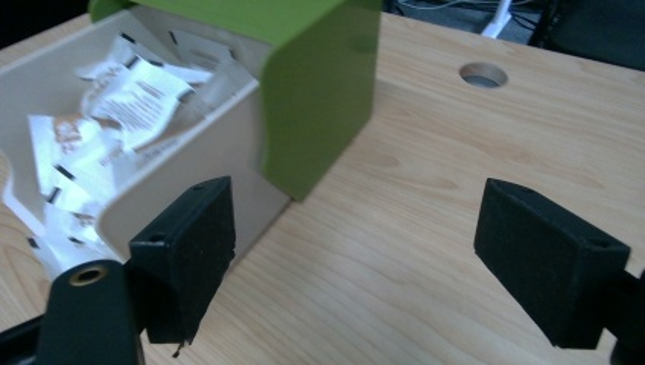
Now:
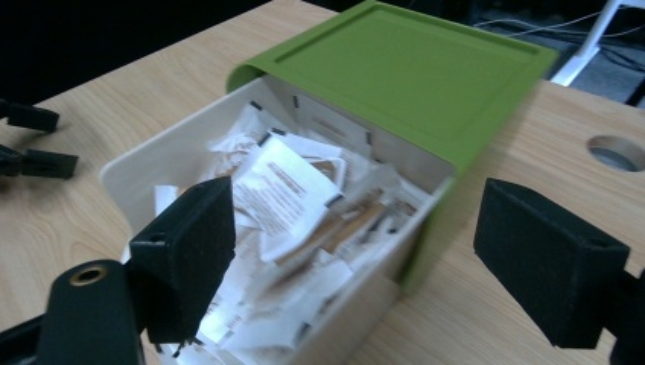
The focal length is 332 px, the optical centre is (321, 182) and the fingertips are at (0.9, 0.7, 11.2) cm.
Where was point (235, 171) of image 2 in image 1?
[103, 89]
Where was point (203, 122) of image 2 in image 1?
[70, 51]
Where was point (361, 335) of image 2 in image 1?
[251, 236]
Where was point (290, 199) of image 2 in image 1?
[152, 103]
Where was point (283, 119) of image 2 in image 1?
[163, 55]
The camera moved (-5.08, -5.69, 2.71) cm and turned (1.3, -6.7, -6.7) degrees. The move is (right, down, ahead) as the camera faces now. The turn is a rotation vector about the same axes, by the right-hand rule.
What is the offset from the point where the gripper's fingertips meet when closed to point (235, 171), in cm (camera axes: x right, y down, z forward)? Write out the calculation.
In image 1: (103, 89)
Lens distortion: small
With the camera's turn undone = (103, 89) rotated by (-1.3, 6.7, 6.7) degrees = (167, 82)
Parallax in y = 82 - 171 = -89 px
Pixels from centre = 82 - 182 = -100 px
Depth = (focal length × move down - pixels from centre × move ahead) / parallax = (332 × (-5.69) - (-100) × 2.71) / (-89) = (-1889.08 - (-271)) / (-89) = -1618.08 / (-89) = 18.2 cm
Right of the camera = (x - centre x) × depth / focal length = (235 - 321) × 18.2 / 332 = -4.7 cm
Down from the camera = (y - centre y) × depth / focal length = (171 - 182) × 18.2 / 332 = -0.6 cm
From the fingertips = (right, down, depth) - fingertips = (-4.7, -0.6, 18.2) - (0.9, 0.7, 11.2) = (-5.6, -1.3, 7.0) cm
Between the fingers? no
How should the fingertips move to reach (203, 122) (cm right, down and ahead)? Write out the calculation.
In image 1: (70, 51)
Lens distortion: small
With the camera's turn undone = (70, 51) rotated by (-1.3, 6.7, 6.7) degrees = (143, 45)
Parallax in y = 45 - 122 = -77 px
Pixels from centre = 45 - 182 = -137 px
Depth = (focal length × move down - pixels from centre × move ahead) / parallax = (332 × (-5.69) - (-137) × 2.71) / (-77) = (-1889.08 - (-371.27)) / (-77) = -1517.81 / (-77) = 19.7 cm
Right of the camera = (x - centre x) × depth / focal length = (203 - 321) × 19.7 / 332 = -7.0 cm
Down from the camera = (y - centre y) × depth / focal length = (122 - 182) × 19.7 / 332 = -3.6 cm
From the fingertips = (right, down, depth) - fingertips = (-7.0, -3.6, 19.7) - (0.9, 0.7, 11.2) = (-7.9, -4.3, 8.5) cm
Between the fingers? no
